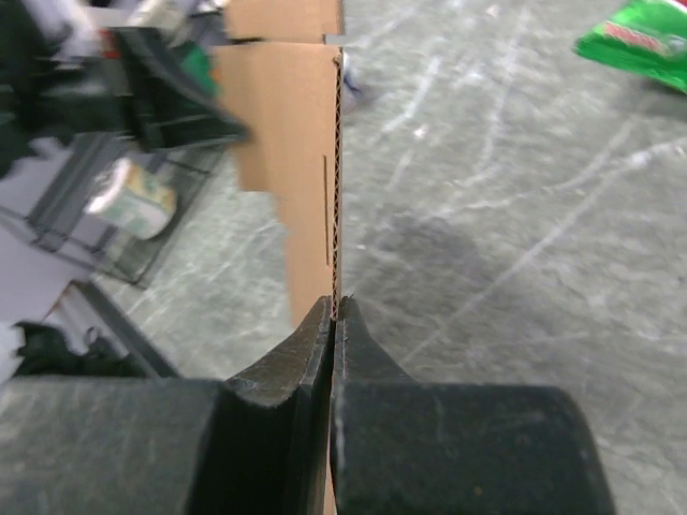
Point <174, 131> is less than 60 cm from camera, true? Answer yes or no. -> Yes
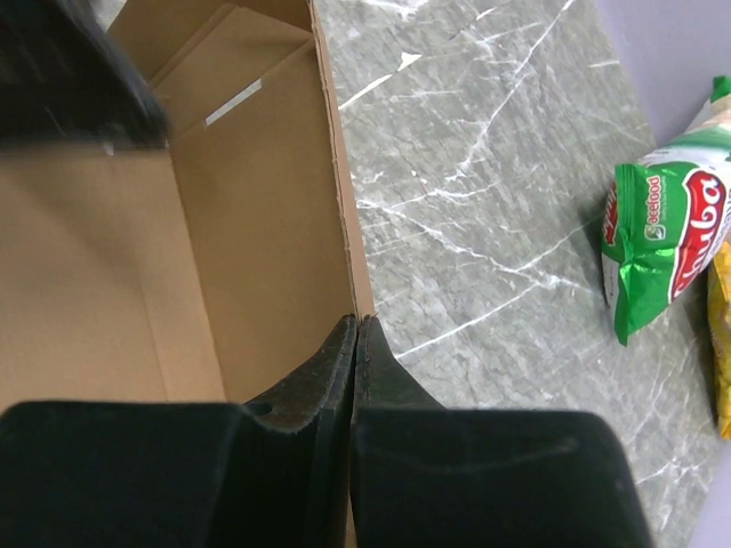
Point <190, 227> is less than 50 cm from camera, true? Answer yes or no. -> Yes
